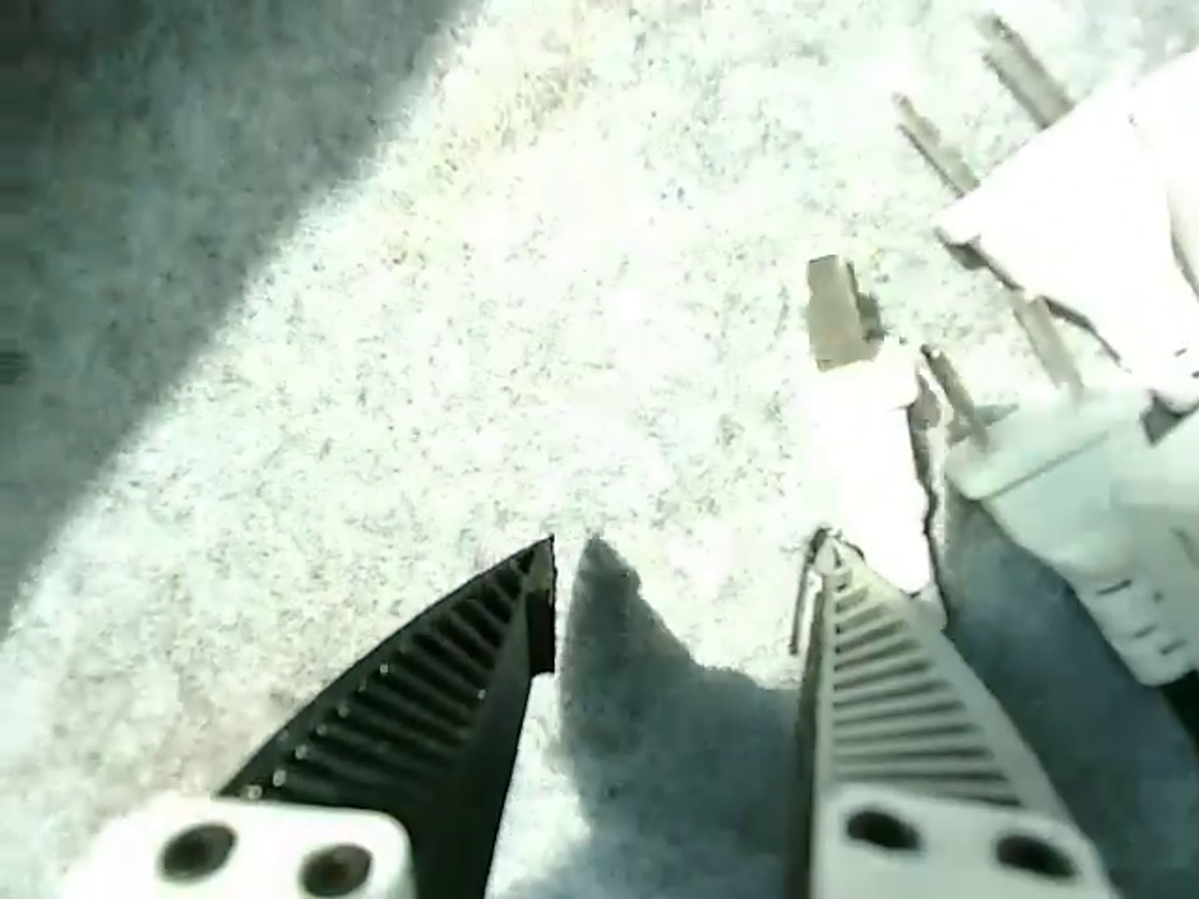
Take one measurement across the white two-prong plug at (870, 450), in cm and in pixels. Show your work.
Actual size ≈ 4.1 cm
Endpoints: (850, 266), (884, 577)
Size in the image = sqrt((884 - 850)^2 + (577 - 266)^2) = 313 px
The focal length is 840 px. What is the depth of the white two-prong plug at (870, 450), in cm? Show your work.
Depth = focal length * actual size / size in the image = 840 * 4.1 / 313 = 11.0 cm
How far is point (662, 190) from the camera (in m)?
0.11
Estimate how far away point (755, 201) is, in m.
0.11
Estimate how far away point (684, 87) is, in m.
0.11
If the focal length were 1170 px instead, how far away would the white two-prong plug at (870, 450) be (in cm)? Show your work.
Depth = focal length * actual size / size in the image = 1170 * 4.1 / 313 = 15.3 cm
